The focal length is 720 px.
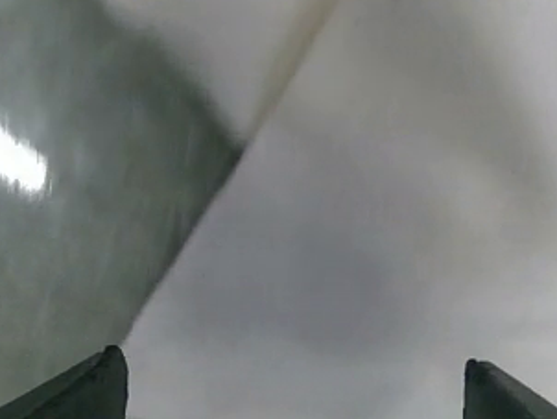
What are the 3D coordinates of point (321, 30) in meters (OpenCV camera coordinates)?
(0.012, -0.047, 0.199)

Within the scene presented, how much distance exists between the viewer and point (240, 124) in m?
0.204

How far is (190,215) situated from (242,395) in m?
0.064

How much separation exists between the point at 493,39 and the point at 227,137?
0.263ft

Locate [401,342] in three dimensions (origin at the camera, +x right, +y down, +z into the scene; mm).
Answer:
(41, 44, 235)

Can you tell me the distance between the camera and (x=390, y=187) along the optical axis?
217 mm

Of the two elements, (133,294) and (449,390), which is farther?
(449,390)

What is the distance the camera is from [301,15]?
197mm

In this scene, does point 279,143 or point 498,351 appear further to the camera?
point 498,351

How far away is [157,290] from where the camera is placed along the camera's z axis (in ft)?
0.706

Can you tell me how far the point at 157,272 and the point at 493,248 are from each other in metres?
0.106

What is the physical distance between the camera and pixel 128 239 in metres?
0.209

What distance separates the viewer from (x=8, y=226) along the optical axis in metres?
0.202

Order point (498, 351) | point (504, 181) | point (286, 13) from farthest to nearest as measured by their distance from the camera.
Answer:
point (498, 351) → point (504, 181) → point (286, 13)

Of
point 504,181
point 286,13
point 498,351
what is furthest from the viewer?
point 498,351

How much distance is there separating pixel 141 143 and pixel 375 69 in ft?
0.222

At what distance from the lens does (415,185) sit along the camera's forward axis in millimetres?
218

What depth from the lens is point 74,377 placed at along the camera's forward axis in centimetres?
12.7

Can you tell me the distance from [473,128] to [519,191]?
1.06 inches

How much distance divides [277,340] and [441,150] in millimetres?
77

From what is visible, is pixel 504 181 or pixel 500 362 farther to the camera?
pixel 500 362

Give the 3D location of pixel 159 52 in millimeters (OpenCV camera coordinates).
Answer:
(-31, -40, 195)

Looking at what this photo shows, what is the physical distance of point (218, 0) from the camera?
0.193 m
